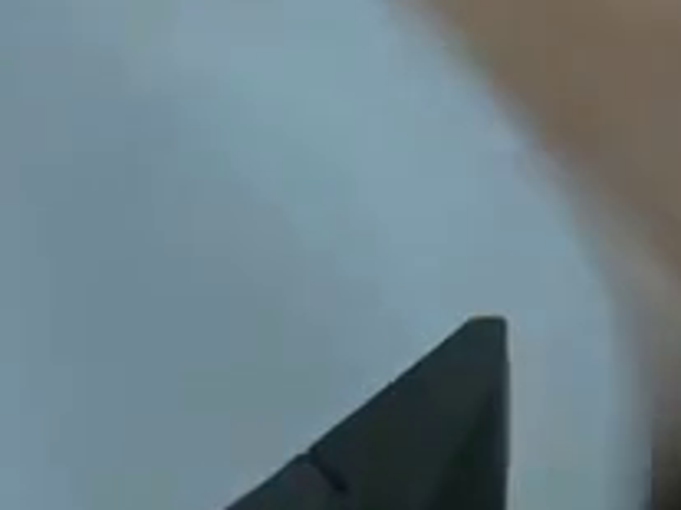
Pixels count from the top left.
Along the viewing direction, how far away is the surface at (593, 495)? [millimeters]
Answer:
About 214 millimeters
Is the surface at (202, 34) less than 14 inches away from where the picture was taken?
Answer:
Yes
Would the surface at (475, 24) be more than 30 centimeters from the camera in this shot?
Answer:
No
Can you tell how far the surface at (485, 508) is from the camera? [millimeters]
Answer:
About 87 millimeters
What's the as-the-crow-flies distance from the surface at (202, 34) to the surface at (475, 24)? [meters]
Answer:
About 0.049 meters
